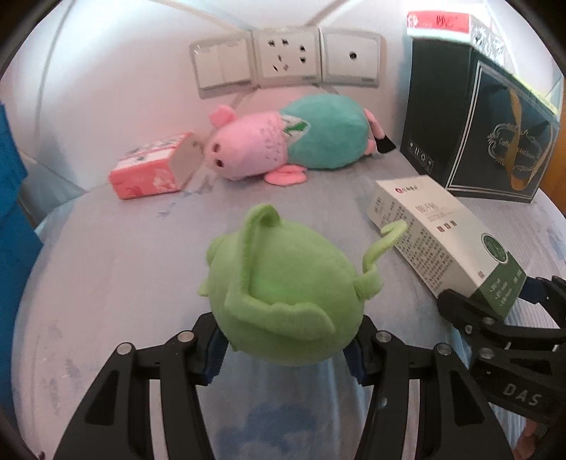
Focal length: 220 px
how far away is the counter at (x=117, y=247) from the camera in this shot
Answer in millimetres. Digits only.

201

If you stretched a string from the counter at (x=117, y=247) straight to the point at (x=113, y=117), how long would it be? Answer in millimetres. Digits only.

216

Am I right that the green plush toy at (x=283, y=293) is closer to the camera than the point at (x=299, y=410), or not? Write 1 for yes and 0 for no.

1

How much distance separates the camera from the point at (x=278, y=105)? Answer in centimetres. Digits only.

25.2

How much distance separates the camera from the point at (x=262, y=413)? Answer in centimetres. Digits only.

10.0

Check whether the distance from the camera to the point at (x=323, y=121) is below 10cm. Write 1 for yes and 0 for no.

0

